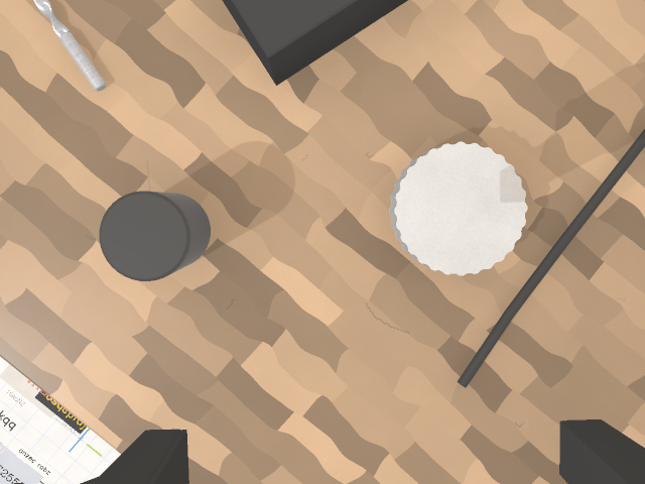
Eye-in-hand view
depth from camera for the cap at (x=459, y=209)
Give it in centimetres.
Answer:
I'd say 24.0 centimetres.
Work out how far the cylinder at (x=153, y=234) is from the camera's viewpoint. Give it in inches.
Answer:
Its depth is about 8.3 inches.
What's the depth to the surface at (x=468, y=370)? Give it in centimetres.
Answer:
The depth is 25.9 centimetres.
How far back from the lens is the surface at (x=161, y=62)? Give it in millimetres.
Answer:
Looks like 250 millimetres.
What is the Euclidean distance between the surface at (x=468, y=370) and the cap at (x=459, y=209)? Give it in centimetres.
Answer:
roughly 7.8 centimetres
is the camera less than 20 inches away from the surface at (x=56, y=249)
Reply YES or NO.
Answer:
YES
